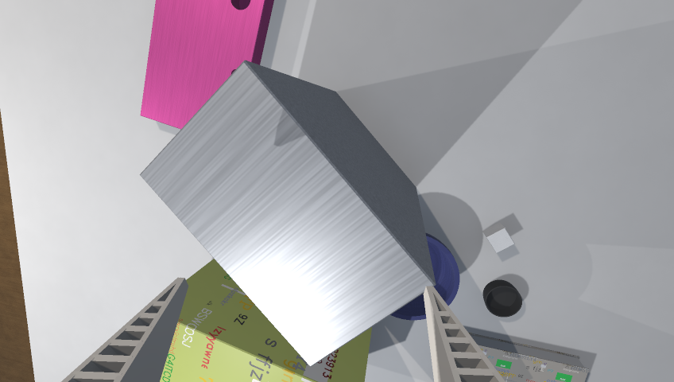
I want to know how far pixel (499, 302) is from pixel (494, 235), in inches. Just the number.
3
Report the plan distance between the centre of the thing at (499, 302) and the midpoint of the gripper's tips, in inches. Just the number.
7
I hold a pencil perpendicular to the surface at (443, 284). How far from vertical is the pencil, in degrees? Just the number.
67
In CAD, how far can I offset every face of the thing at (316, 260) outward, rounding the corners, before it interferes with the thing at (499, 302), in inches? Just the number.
5
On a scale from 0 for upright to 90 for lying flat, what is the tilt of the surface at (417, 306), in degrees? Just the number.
14
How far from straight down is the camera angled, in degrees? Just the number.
16
